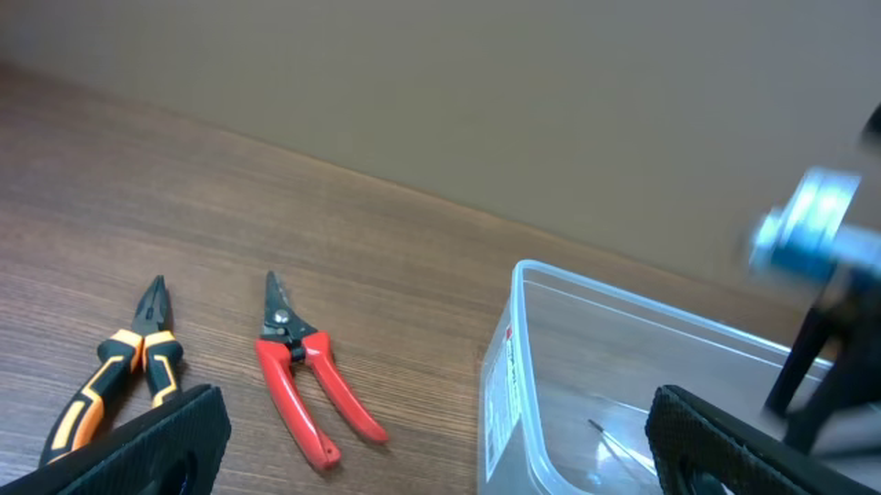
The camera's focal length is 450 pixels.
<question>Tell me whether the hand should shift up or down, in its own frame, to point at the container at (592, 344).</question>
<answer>down</answer>
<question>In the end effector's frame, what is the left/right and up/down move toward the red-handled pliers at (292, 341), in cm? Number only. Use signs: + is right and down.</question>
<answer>(-10.3, 12.1)</answer>
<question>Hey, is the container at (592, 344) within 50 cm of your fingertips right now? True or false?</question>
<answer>true</answer>
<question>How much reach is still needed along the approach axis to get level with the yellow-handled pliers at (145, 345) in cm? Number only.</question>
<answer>13.7</answer>
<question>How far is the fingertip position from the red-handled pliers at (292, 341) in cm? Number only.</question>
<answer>23.8</answer>
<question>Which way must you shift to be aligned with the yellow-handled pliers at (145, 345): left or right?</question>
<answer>left</answer>
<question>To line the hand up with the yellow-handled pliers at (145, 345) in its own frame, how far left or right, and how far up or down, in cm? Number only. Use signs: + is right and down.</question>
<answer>(-17.4, 9.3)</answer>
